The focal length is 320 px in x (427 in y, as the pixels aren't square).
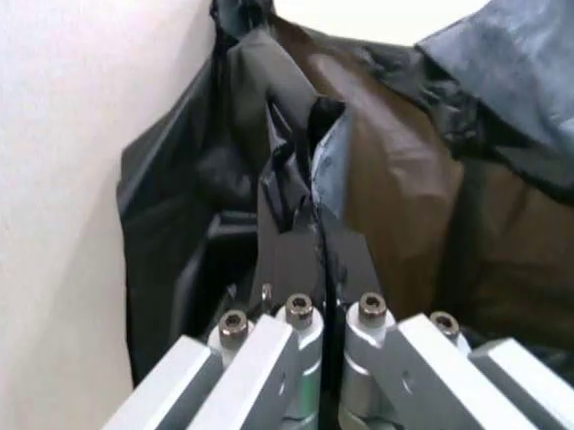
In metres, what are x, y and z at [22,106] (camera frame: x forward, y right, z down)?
(0.285, -0.235, -0.073)

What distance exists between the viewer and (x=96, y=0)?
291mm

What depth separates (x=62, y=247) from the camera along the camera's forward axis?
13.09 inches

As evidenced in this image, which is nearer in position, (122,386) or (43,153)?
(43,153)

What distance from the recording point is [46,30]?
279mm

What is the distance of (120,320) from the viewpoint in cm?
38.5

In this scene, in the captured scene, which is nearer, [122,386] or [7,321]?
[7,321]

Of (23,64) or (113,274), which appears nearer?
(23,64)

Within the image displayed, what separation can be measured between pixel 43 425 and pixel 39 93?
290mm

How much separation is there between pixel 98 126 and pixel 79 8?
7.9 cm

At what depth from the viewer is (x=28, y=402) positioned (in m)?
0.358

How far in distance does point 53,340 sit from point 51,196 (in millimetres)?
128

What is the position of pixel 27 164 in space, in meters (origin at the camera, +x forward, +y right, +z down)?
(0.299, -0.242, -0.036)

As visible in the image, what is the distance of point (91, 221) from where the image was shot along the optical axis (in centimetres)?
33.9

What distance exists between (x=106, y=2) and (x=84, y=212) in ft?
0.510

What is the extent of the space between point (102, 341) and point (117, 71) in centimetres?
23.6

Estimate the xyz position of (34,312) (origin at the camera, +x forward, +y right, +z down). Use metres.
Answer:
(0.336, -0.266, 0.078)

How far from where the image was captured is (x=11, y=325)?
0.329 metres

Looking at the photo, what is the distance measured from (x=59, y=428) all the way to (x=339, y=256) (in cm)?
44.4

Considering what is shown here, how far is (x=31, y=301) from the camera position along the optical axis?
331 millimetres

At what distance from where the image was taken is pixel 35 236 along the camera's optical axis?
12.51 inches
